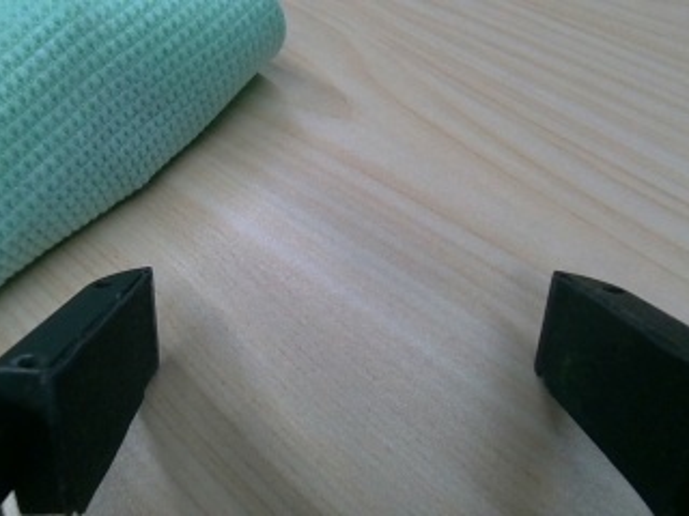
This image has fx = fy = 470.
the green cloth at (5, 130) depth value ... 9.1 centimetres
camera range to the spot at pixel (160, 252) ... 11.0 centimetres
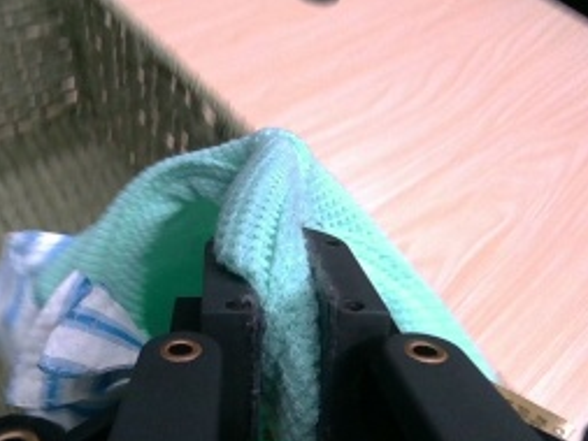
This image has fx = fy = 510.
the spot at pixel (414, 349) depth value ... 7.4 centimetres
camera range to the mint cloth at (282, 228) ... 9.6 centimetres
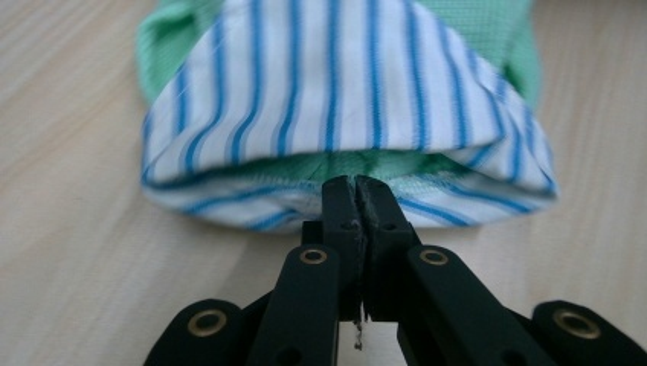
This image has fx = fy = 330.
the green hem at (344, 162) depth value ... 10.7 centimetres
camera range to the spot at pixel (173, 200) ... 11.6 centimetres
